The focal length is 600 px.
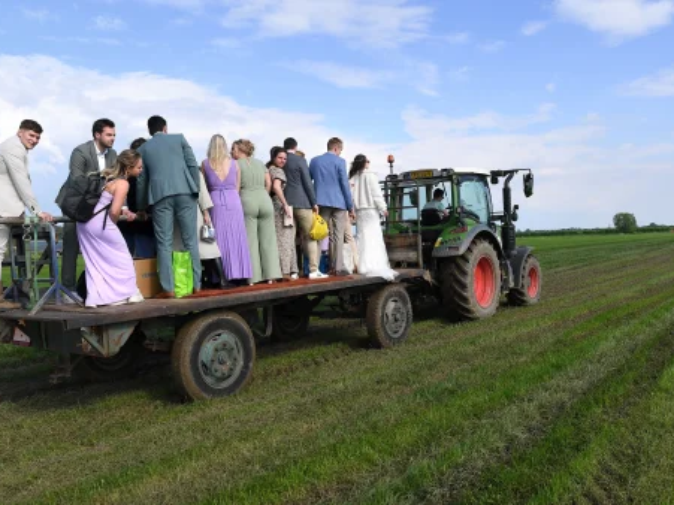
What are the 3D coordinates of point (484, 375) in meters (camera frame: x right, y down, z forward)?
(1.42, 1.18, 5.69)

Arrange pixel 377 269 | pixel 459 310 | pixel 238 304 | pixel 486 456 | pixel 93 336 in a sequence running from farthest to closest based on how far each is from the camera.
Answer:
pixel 459 310 → pixel 377 269 → pixel 238 304 → pixel 93 336 → pixel 486 456

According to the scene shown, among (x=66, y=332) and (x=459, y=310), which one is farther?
(x=459, y=310)

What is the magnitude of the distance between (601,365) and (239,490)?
152 inches

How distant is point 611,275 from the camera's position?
15.4 meters

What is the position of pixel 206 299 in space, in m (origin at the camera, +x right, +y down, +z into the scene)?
(-1.13, 0.41, 5.29)

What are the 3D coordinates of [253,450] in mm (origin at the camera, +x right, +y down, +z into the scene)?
(-569, 1354, 4142)

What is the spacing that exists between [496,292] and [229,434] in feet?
20.2

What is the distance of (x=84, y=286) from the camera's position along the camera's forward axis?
240 inches

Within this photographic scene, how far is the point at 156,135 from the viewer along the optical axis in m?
5.79

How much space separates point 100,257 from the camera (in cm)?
522

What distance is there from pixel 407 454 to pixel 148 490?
1592 millimetres

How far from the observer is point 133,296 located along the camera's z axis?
17.5 feet

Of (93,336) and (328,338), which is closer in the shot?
(93,336)

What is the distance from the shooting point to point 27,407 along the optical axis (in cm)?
560

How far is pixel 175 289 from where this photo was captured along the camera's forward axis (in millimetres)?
5618

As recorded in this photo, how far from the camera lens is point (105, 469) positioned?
13.1 ft

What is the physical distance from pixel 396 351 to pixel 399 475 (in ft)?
11.9

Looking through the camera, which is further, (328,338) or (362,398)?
(328,338)

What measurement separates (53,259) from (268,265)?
2175 millimetres

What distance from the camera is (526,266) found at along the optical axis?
10.7 metres

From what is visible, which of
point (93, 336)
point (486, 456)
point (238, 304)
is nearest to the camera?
point (486, 456)

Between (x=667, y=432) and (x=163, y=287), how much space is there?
4.28 metres
